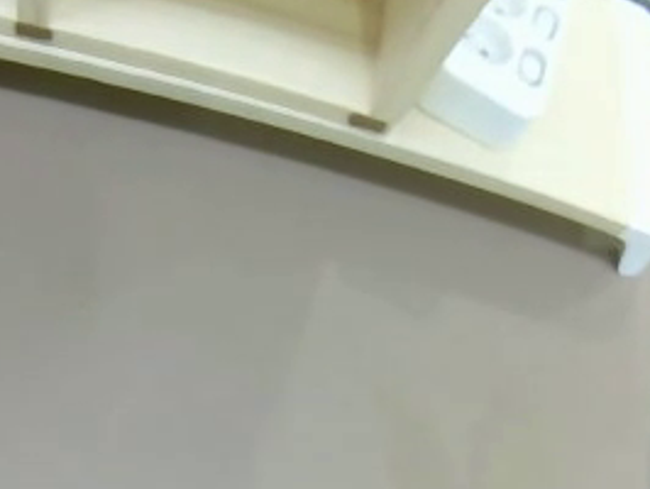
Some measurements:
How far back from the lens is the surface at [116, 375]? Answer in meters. 0.460 m
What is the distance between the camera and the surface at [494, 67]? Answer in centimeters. 50.4 cm
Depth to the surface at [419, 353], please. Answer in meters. 0.521 m
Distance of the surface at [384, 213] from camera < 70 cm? Yes
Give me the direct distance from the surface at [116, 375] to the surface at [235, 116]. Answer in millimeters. 182 mm
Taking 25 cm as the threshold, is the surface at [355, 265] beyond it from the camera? Yes
